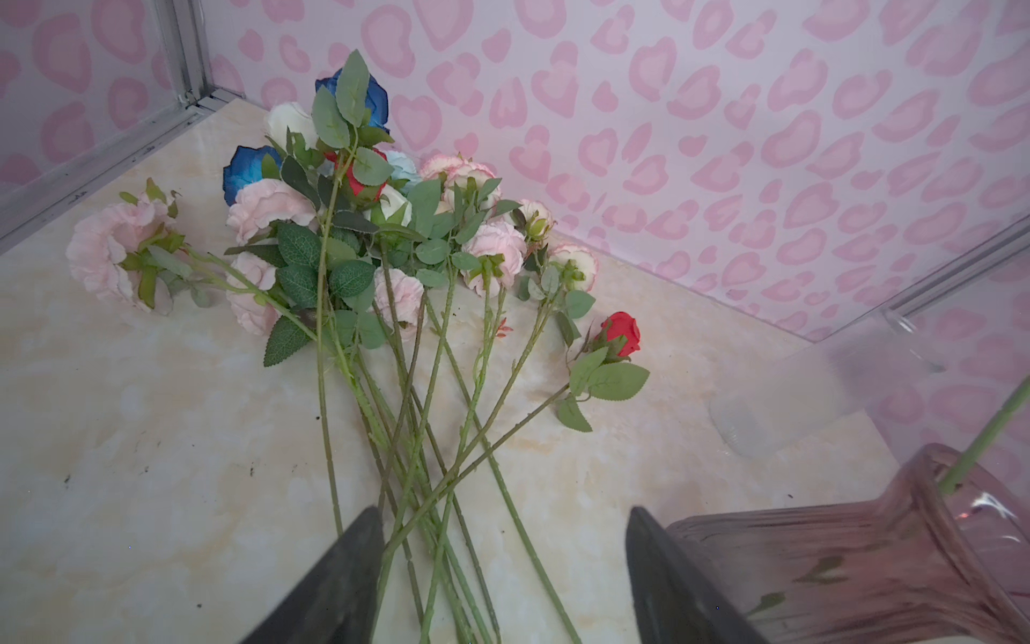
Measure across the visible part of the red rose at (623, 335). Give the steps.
Physical span ≈ 4.9 cm
Opposite edges: (612, 315), (633, 351)
Span in pixels = √((633 - 612)² + (351 - 315)²) = 42 px
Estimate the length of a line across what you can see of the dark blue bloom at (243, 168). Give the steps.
Physical span ≈ 6.0 cm
Opposite edges: (222, 185), (271, 147)
Span in pixels = √((271 - 222)² + (185 - 147)²) = 62 px
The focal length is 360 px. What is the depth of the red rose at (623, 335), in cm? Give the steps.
Depth = focal length × physical span / span in pixels = 360 × 4.9 / 42 = 42.0 cm
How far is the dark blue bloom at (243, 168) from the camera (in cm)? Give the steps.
Depth = focal length × physical span / span in pixels = 360 × 6.0 / 62 = 34.8 cm
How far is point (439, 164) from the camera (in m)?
0.48
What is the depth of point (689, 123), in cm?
49.8
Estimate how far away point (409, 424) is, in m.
0.30
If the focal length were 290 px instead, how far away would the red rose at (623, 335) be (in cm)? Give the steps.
Depth = focal length × physical span / span in pixels = 290 × 4.9 / 42 = 33.8 cm
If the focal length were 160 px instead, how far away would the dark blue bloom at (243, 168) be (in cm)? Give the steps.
Depth = focal length × physical span / span in pixels = 160 × 6.0 / 62 = 15.5 cm
